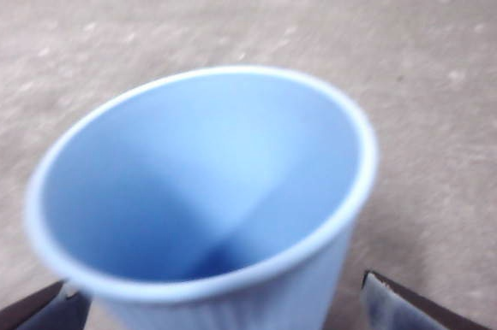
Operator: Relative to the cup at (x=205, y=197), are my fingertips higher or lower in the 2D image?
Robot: lower
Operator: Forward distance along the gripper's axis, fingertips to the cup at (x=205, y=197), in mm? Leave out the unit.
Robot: 24
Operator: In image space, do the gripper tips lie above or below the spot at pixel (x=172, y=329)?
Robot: above
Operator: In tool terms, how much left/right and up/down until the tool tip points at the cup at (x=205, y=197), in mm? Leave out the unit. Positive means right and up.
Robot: -9, +21
